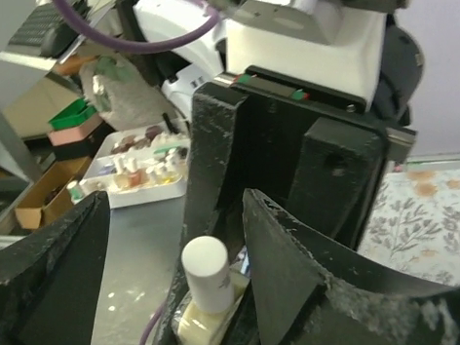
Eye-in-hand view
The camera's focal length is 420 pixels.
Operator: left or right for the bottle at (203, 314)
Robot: right
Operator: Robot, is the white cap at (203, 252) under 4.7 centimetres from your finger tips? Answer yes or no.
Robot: yes
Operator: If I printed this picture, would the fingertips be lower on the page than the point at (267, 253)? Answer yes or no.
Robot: no
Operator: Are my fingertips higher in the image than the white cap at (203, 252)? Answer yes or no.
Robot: yes
